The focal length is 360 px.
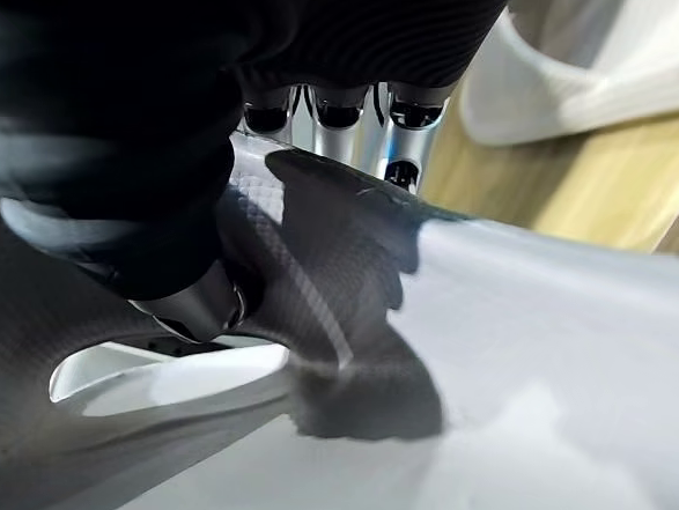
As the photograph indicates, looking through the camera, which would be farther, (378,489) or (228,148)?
(378,489)

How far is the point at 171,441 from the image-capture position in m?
0.110

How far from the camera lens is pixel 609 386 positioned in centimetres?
10.2

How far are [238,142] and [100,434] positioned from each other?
0.100m

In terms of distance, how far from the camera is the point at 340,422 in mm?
118

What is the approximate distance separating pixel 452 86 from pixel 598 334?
0.253 feet

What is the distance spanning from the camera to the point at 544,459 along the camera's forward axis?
0.327 feet

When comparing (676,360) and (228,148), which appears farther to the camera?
(676,360)

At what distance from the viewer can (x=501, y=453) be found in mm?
103

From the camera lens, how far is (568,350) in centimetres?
10.6

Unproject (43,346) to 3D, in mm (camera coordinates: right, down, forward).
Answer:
(-82, 25, 95)

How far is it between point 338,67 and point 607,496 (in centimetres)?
11.7

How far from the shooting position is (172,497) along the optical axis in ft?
0.309

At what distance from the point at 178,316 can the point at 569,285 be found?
102 mm

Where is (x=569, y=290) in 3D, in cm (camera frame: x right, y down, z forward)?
(6.2, 1.0, 10.5)

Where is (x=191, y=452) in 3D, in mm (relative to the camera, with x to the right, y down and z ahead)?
(-45, 60, 107)

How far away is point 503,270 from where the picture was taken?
0.106m

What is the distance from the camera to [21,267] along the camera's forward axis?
0.083 m

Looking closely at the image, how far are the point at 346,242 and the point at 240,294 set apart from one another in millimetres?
34

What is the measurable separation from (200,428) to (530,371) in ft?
0.336
